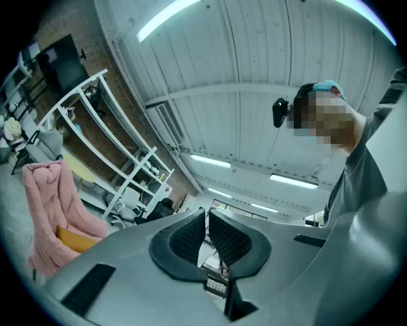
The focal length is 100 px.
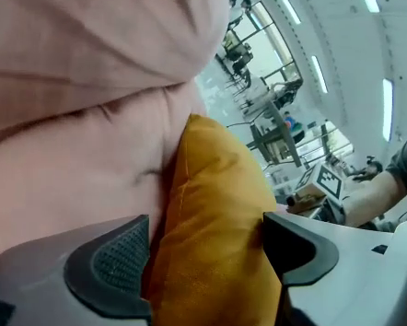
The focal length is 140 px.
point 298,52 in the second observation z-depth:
3.81 metres.
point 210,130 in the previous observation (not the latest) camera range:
2.37 metres.
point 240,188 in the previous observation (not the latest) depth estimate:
4.18 metres.
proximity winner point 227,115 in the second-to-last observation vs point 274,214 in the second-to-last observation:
Point 227,115 in the second-to-last observation.
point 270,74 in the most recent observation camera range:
4.86 metres.
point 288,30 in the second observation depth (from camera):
3.31 metres.
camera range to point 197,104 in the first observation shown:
1.92 metres.
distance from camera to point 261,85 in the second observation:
2.92 metres.
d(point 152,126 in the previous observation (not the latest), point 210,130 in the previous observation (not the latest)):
1.81 metres.
